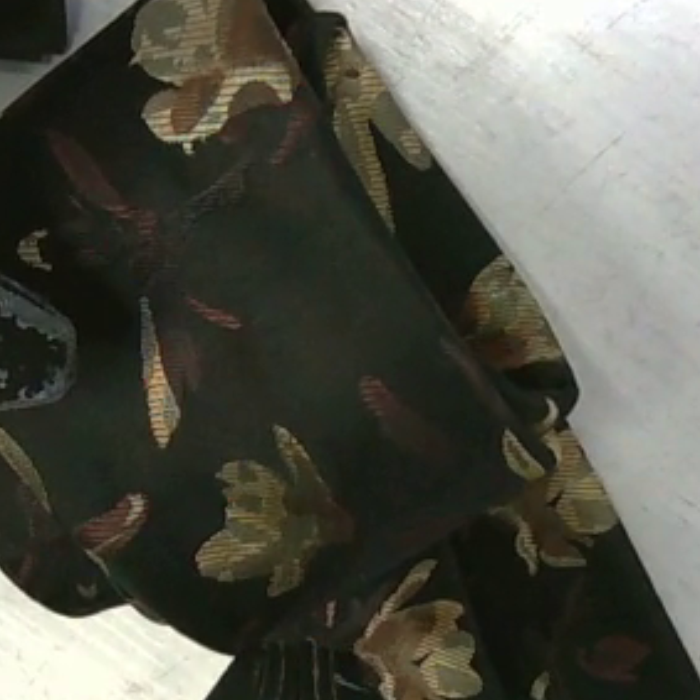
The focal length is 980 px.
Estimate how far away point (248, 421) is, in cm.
13.1
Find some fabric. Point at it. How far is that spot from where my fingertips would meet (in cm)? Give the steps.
Where the fingertips would meet: pixel (282, 616), depth ≈ 14.9 cm
Fabric: pixel (310, 441), depth ≈ 13.1 cm
Ahead = object depth - fingertip depth = 13.1 - 14.9 = -1.8 cm
Right of the fingertips ≈ 0.4 cm
Down from the fingertips ≈ -2.6 cm
Straight-line distance = sqrt(ahead^2 + right^2 + down^2) = sqrt((-1.8)^2 + 0.4^2 + (-2.6)^2) = 3.2 cm
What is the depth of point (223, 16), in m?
0.116
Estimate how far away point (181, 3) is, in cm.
11.8
